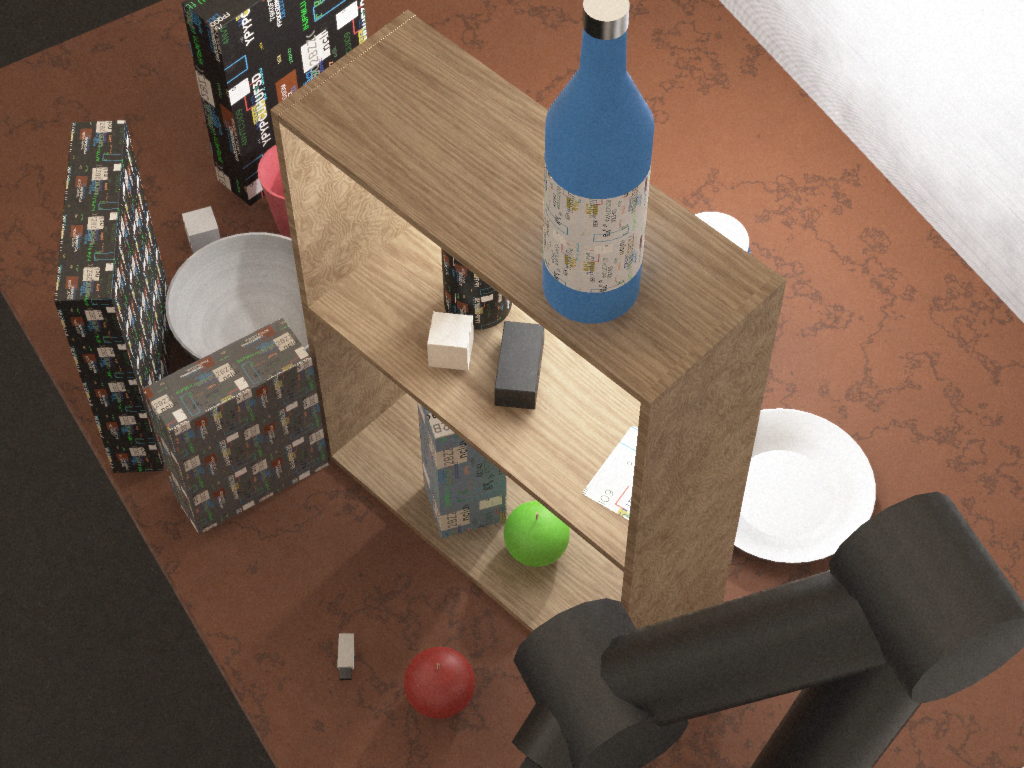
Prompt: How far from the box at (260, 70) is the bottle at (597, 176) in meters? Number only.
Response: 0.86

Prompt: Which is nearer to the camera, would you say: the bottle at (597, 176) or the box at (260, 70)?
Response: bottle

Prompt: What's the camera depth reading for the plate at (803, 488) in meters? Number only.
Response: 2.00

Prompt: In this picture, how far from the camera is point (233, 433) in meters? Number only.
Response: 1.87

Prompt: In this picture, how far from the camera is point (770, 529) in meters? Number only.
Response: 1.97

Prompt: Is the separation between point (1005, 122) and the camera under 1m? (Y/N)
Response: N

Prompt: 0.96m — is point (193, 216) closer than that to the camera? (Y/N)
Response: N

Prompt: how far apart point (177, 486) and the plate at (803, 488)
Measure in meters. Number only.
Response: 0.66

